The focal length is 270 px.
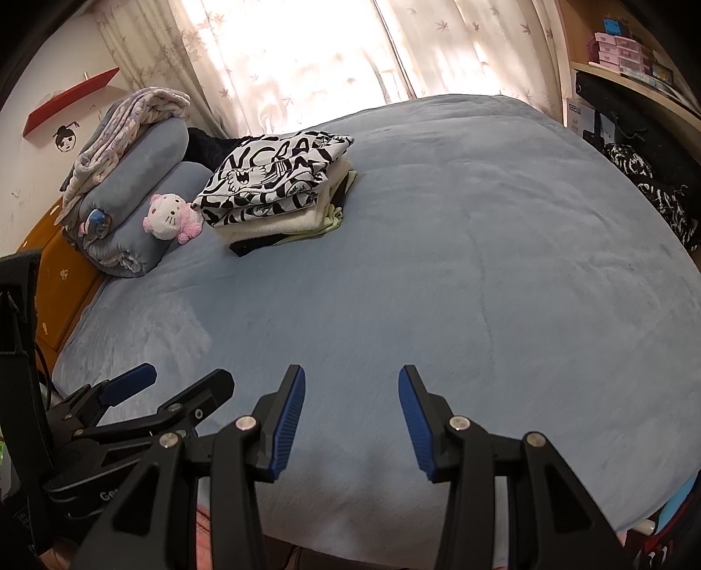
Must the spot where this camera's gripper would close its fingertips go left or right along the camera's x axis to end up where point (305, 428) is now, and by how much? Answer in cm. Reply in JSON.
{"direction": "left", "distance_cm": 5.2}

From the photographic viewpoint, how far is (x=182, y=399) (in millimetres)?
102

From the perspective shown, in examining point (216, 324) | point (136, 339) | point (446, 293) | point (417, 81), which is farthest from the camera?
point (417, 81)

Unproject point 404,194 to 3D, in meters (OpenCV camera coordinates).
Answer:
(0.104, -0.209, 0.494)

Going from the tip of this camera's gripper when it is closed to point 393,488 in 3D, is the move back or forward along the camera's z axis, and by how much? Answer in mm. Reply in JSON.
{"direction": "forward", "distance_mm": 73}

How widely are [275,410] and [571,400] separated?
10.92 inches

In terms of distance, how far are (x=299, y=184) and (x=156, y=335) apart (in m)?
0.437

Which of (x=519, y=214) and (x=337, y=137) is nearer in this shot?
(x=519, y=214)

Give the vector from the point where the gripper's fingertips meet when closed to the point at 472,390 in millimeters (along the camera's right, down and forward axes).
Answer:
(120, 54, 112)

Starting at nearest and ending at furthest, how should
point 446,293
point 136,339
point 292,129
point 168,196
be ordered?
point 446,293
point 136,339
point 168,196
point 292,129

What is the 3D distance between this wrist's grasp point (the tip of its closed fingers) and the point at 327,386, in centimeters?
17.8

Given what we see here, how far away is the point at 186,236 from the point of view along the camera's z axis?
28.37 inches

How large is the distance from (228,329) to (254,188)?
0.269 m

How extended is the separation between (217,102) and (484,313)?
61.89 inches

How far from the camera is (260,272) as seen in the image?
0.475 meters

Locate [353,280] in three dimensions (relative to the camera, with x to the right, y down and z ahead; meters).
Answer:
(0.002, -0.028, 0.388)

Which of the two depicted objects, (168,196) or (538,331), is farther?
(168,196)

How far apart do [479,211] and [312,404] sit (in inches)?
15.24

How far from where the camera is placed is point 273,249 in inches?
20.18

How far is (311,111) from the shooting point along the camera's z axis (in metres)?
1.111

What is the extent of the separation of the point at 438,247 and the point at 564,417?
285 millimetres

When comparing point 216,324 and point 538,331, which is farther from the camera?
point 216,324

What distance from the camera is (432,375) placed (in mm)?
266

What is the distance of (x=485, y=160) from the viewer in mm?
498

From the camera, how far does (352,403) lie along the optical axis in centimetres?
27.3

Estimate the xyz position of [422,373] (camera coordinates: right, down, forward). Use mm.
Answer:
(74, 77, 271)

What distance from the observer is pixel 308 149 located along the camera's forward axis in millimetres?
492
